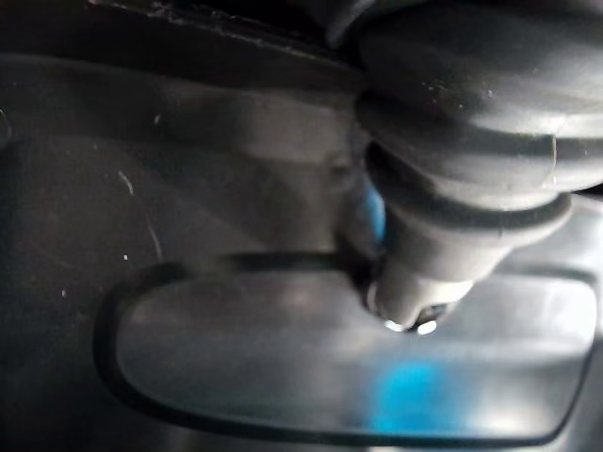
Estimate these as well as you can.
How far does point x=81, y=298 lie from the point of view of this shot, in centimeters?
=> That's 9.6 cm.
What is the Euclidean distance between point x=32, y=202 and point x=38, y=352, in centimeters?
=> 5.2 cm or so.
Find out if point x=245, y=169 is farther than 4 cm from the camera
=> Yes.
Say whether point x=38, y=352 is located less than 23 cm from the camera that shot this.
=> Yes.
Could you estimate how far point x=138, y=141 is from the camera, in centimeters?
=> 8.8 cm from the camera.
